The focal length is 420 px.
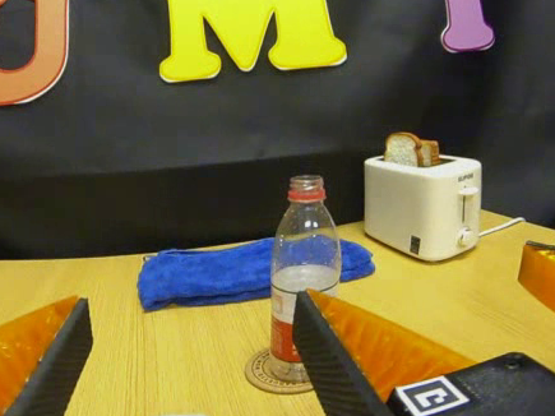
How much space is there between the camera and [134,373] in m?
0.368

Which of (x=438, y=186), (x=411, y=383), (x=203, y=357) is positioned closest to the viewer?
(x=411, y=383)

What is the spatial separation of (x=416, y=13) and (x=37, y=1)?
71.2cm

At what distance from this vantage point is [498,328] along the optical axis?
38.7 centimetres

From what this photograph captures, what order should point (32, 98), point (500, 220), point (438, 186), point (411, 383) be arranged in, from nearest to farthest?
point (411, 383) < point (438, 186) < point (32, 98) < point (500, 220)

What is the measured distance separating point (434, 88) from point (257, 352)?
594mm

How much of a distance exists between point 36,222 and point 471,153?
83.7cm

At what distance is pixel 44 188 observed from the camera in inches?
24.42

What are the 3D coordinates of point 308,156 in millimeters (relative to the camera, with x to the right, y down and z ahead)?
(53, -98, 691)

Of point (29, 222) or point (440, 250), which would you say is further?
point (29, 222)

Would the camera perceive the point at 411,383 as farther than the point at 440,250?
No

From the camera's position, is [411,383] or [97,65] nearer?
[411,383]

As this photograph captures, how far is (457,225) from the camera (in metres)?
0.536

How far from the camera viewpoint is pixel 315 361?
0.417 ft

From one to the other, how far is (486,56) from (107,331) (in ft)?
2.695

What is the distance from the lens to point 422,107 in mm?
709

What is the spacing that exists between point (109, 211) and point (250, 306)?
323mm

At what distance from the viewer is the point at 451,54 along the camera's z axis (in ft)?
2.222

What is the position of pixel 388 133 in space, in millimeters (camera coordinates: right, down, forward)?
(204, -144, 709)

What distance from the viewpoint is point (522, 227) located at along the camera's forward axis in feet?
2.122

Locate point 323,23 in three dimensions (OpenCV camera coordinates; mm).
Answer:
(93, -354, 639)

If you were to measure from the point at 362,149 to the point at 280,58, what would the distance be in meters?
0.232

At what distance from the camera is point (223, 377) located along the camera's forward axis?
37.1cm
